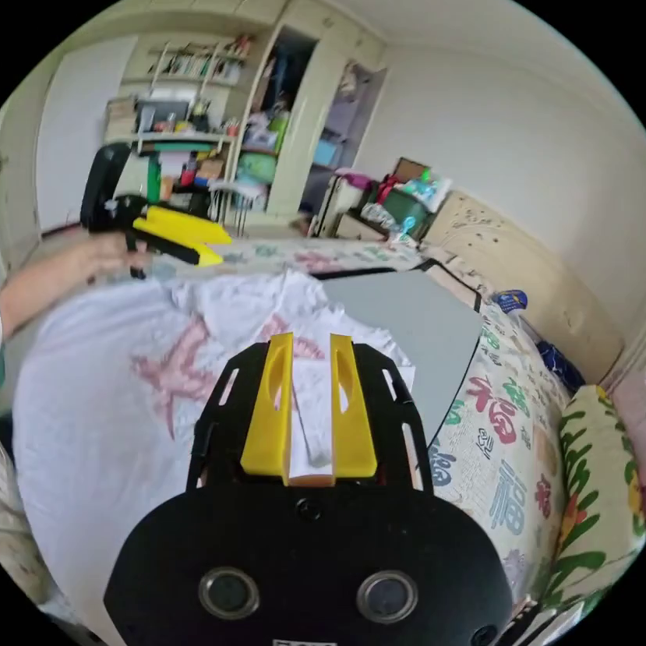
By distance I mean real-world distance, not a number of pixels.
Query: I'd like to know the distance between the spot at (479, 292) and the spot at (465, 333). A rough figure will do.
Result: 119cm.
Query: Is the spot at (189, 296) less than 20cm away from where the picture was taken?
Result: No.
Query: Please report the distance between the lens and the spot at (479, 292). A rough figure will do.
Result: 187cm.
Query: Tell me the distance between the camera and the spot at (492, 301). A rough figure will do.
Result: 197cm.
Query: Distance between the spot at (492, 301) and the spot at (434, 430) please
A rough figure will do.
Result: 219cm.
